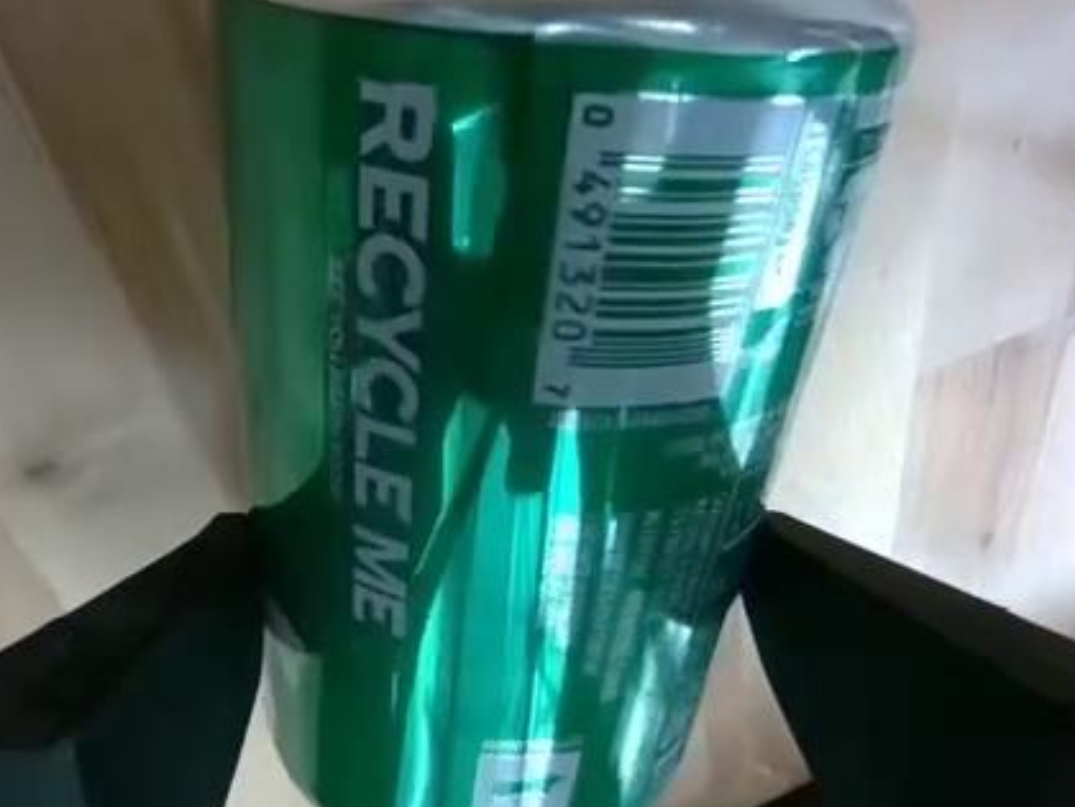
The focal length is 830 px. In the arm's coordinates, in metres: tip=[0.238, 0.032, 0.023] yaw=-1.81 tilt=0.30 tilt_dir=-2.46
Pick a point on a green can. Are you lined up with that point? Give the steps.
Green can: at (546, 185)
Going straight down, the gripper lands at: (528, 553)
Error right in the image: about -0.007 m, ignoring height (the point only appears right of the landing spot because of the viewpoint)
Error up in the image: about 0.054 m
Image right, in the arm's axes = (cos(yaw), sin(yaw)) = (cos(-1.81), sin(-1.81)) = (-0.237, -0.972)
Image up, in the arm's axes = (-sin(yaw), cos(yaw)) = (0.972, -0.237)
Move = error right * image right + error up * image up = -0.007 * (-0.237, -0.972) + 0.054 * (0.972, -0.237) = (0.054, -0.006) m
Target = tip + move = (0.238, 0.032) + (0.054, -0.006) = (0.292, 0.026) m
Distance to move = sqrt(0.054^2 + (-0.006)^2) = 0.054 m
Lined up (within 0.02 m)? 0.054 >= 0.02, so no
